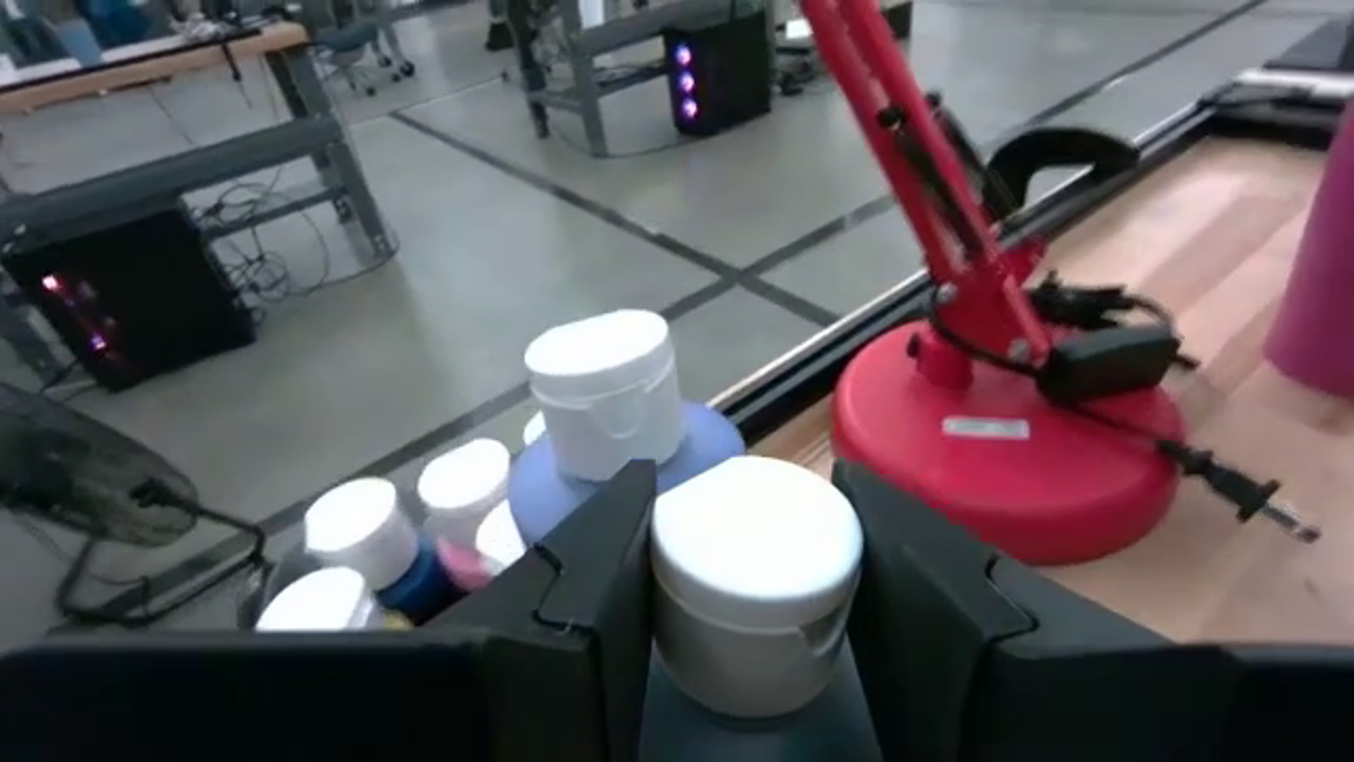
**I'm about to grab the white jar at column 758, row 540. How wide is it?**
Probably around 2.3cm.

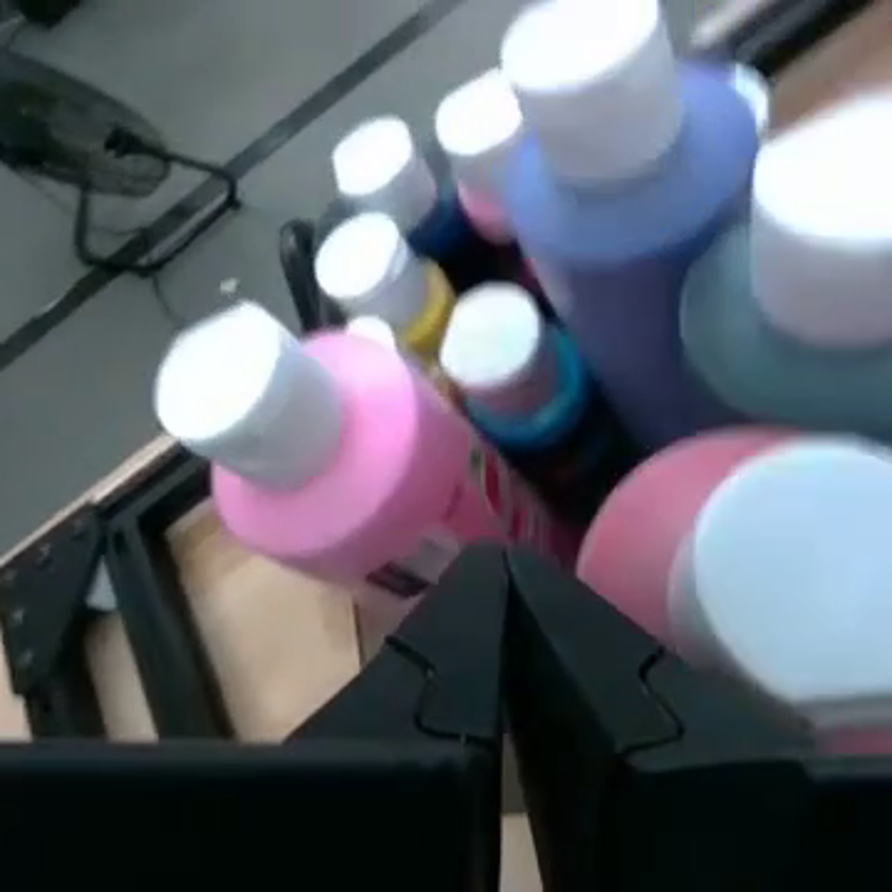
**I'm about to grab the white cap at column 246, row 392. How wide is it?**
Probably around 2.5cm.

